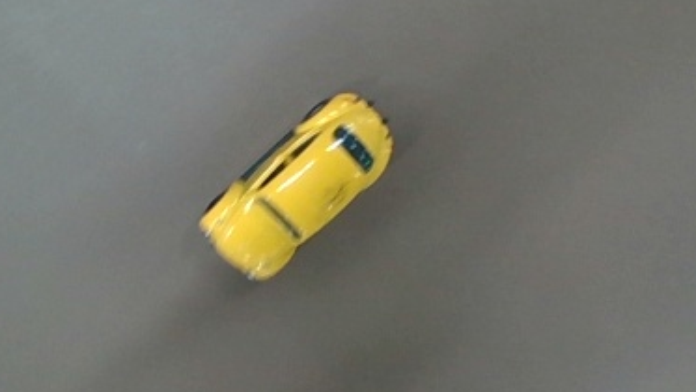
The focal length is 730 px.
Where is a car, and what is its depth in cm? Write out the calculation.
Location: (299, 185)
Opposite edges: (222, 258), (379, 115)
Size in pixels = sqrt((379 - 222)^2 + (258 - 115)^2) = 212 px
Real size: about 10.4 cm
Depth = focal length * real size / size in pixels = 730 * 10.4 / 212 = 35.8 cm
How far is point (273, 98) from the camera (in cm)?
36.9
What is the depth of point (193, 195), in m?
0.375
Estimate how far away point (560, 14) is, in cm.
38.5
